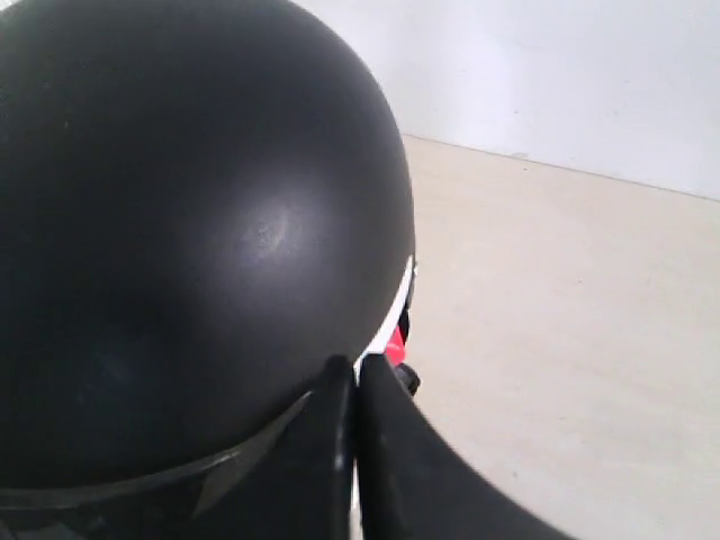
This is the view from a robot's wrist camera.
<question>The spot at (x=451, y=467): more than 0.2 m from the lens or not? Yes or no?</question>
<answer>no</answer>
